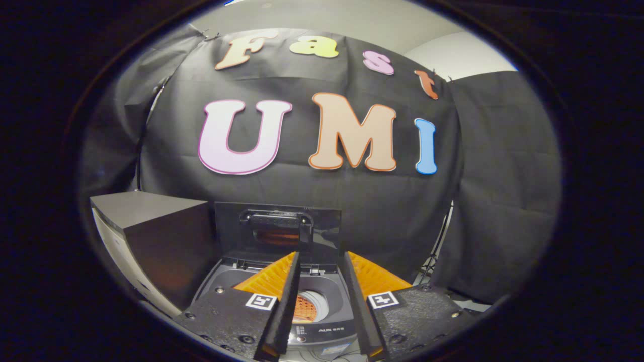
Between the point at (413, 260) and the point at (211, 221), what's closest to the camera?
The point at (211, 221).
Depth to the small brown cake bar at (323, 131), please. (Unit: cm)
Not in the image.
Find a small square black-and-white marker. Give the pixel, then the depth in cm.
(260, 301), 5.9 centimeters
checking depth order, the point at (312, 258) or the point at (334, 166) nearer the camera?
The point at (312, 258).
